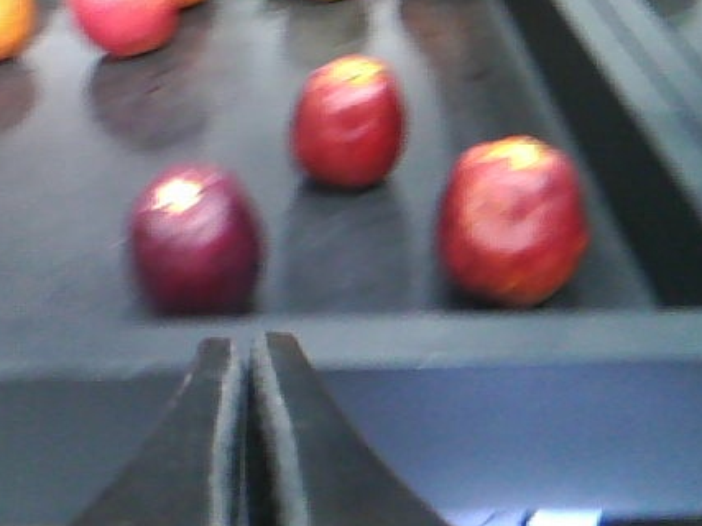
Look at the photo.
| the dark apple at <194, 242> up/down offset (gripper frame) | down 4.0 inches |
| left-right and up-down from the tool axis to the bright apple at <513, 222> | right 5.4 inches, then down 3.6 inches |
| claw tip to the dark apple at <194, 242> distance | 11.3 inches |
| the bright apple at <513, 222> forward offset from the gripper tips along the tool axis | 10.3 inches |
